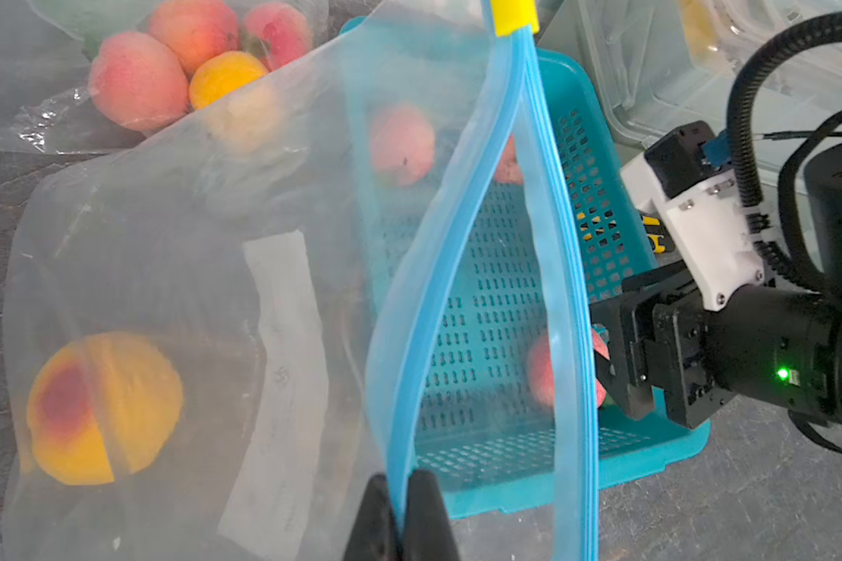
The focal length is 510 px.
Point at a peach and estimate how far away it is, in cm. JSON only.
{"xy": [137, 77], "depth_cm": 37.7}
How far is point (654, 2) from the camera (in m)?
0.491
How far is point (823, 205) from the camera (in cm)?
20.4
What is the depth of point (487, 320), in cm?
47.2
